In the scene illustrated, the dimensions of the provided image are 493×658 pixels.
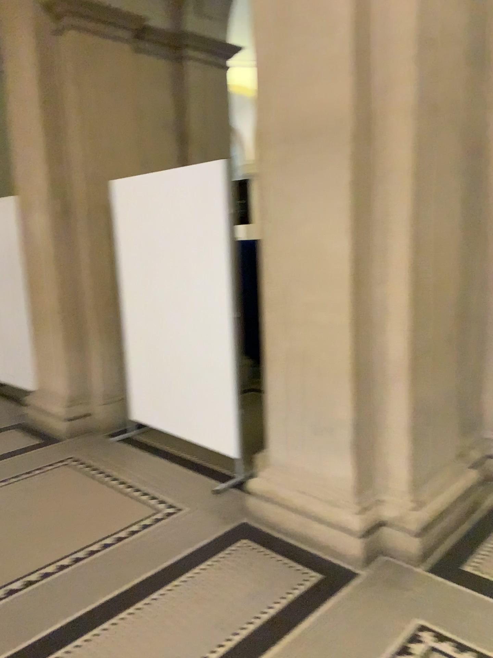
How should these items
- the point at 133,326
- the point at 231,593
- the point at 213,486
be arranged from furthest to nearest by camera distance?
the point at 133,326 → the point at 213,486 → the point at 231,593

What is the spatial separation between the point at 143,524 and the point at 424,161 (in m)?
2.28

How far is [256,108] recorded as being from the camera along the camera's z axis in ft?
8.40

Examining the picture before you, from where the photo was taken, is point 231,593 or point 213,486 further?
point 213,486

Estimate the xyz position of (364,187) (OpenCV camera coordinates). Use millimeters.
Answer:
(523, -622, 2436)

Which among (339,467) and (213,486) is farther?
(213,486)

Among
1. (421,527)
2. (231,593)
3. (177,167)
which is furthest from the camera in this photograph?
(177,167)

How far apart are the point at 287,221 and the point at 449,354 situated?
1145 millimetres

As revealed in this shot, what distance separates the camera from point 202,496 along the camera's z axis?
320 centimetres

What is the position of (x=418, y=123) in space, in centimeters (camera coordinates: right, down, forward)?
(74, -88, 236)

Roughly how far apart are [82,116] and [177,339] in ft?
6.13

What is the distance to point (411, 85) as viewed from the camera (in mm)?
2270

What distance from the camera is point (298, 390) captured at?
2660 mm

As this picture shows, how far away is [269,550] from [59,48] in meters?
3.64

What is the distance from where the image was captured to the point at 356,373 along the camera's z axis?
2537 mm

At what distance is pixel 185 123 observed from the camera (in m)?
4.78

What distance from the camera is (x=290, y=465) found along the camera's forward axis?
109 inches

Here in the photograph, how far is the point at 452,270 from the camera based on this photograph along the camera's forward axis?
2.84m

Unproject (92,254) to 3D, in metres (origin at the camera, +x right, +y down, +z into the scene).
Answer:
(-1.19, -0.56, 4.20)

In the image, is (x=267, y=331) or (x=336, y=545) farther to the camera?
(x=267, y=331)

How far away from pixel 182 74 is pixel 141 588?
4075mm

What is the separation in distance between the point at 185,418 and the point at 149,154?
7.47 feet

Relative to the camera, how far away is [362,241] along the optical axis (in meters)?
2.46
